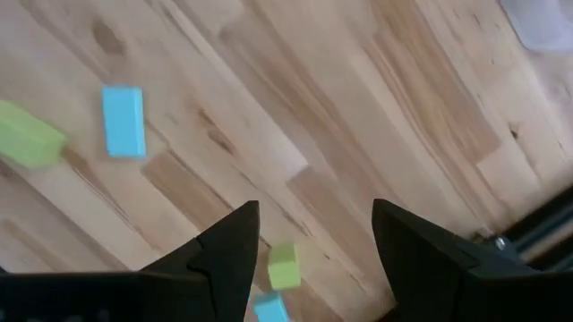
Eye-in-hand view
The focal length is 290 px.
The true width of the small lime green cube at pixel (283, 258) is 31 mm.
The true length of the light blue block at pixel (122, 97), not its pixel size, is 62 mm.
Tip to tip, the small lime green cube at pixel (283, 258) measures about 44 mm.
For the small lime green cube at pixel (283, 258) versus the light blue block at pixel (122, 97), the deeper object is the small lime green cube.
